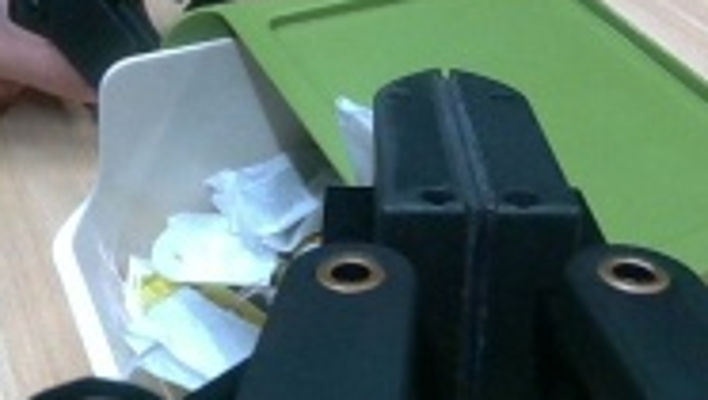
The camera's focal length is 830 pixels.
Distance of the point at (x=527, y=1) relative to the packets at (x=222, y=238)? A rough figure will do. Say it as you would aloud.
thirteen centimetres

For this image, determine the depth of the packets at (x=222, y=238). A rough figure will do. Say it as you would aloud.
twenty-seven centimetres

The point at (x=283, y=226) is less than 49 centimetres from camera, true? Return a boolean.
true

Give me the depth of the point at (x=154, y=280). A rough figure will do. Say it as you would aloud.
twenty-eight centimetres

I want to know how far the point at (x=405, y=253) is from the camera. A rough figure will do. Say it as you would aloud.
eight centimetres

